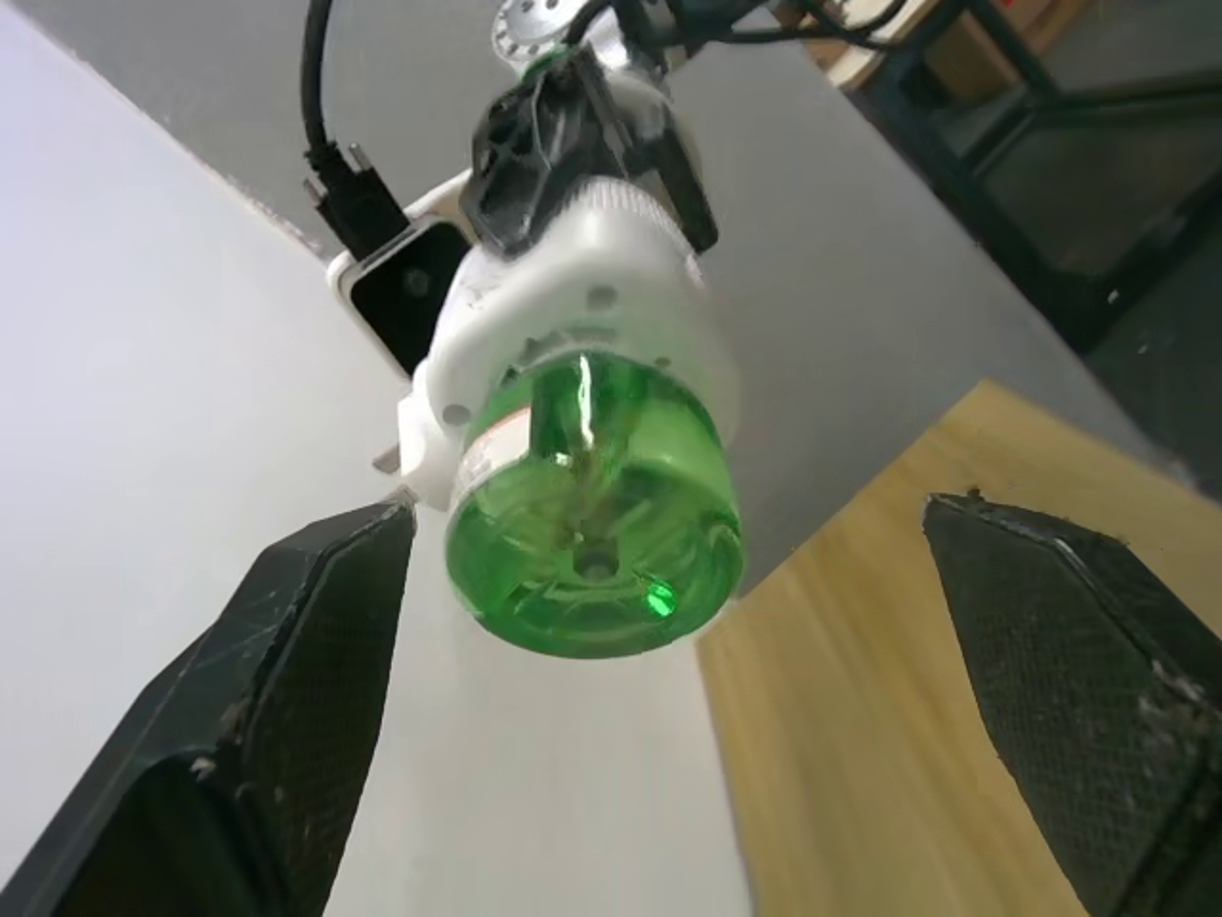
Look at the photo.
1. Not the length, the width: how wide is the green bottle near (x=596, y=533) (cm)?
A grasp on the green bottle near (x=596, y=533) requires a jaw opening of about 4.2cm.
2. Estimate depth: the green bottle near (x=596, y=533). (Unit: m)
The z-distance from the camera to the green bottle near (x=596, y=533) is 0.112m.
